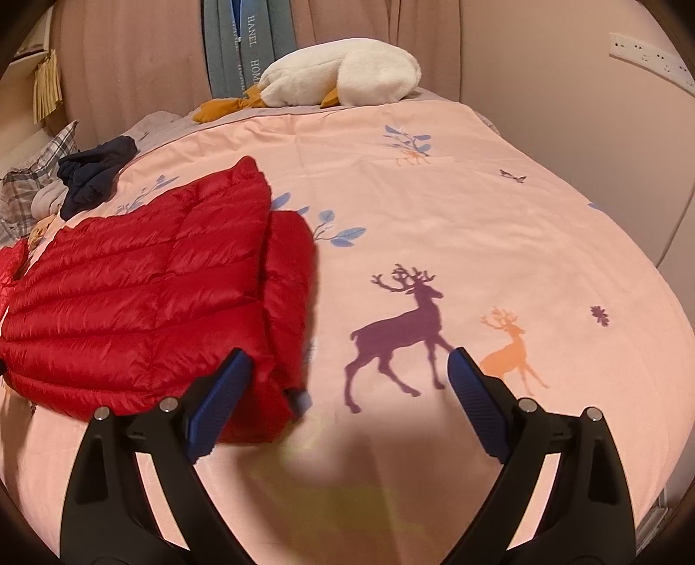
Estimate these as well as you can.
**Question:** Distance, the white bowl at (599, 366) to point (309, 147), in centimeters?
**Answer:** There isn't a white bowl in this view.

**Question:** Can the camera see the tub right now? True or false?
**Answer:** False.

